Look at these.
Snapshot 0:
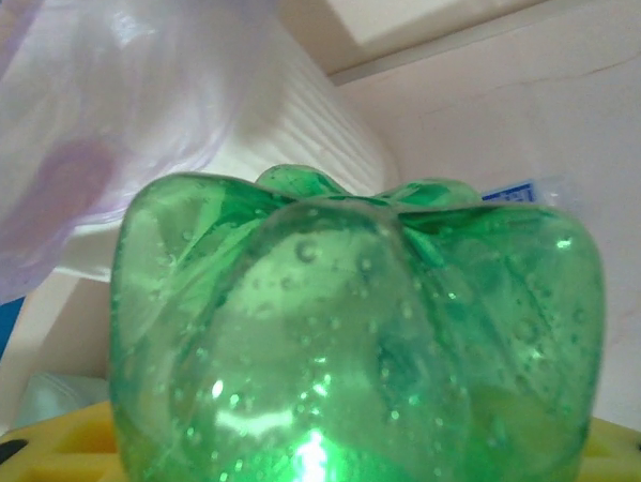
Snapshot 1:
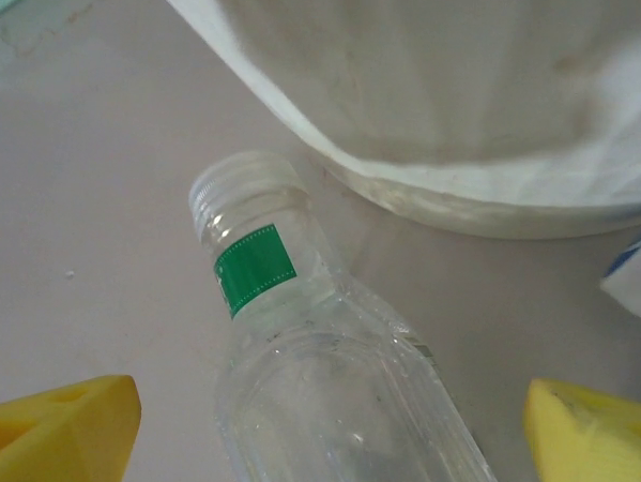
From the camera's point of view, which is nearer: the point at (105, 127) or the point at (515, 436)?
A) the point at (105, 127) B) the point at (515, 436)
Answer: B
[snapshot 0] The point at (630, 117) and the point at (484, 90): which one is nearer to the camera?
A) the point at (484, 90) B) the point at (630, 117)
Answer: B
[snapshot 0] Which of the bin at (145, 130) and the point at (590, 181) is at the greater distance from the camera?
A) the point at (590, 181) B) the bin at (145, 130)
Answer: A
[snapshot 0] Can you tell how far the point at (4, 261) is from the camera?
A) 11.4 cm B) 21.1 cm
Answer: B
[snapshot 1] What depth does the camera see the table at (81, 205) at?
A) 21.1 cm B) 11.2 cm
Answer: A
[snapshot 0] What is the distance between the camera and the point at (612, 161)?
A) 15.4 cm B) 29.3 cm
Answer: B
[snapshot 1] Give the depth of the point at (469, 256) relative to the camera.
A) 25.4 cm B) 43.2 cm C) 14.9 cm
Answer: C
